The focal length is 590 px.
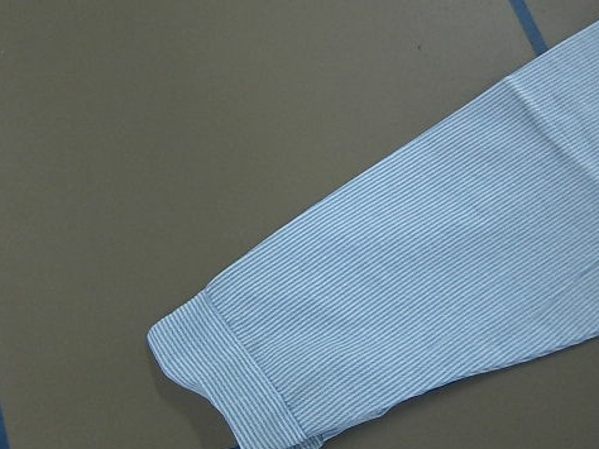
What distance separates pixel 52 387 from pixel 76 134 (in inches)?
6.31

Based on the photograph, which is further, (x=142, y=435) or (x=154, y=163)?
(x=154, y=163)

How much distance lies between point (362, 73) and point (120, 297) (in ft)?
0.71

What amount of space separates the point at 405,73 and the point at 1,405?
1.071ft

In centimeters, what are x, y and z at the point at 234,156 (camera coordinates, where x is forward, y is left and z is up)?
(39.0, 4.2, 4.5)

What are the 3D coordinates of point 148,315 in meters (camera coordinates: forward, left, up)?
(0.364, 0.092, -0.056)

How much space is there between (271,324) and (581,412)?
195mm

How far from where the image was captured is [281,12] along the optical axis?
41.7cm

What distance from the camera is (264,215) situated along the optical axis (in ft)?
1.24

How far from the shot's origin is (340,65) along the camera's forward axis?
405 millimetres

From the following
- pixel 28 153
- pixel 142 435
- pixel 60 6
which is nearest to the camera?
pixel 142 435

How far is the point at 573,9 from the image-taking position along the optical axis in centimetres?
41.4

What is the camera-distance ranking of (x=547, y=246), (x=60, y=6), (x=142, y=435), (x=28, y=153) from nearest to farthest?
1. (x=142, y=435)
2. (x=547, y=246)
3. (x=28, y=153)
4. (x=60, y=6)

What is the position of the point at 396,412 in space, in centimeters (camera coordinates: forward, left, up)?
(34.6, -5.8, -11.2)

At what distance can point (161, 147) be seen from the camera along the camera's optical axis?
39.2 cm

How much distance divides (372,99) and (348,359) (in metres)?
0.17

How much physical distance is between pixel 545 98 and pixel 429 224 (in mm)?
124

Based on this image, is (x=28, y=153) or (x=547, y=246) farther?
(x=28, y=153)

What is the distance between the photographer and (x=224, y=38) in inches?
16.25

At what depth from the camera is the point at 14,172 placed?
39.0 cm

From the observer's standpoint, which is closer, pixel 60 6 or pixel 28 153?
pixel 28 153

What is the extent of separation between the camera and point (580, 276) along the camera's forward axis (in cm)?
36.1

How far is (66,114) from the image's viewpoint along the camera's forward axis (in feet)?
1.31
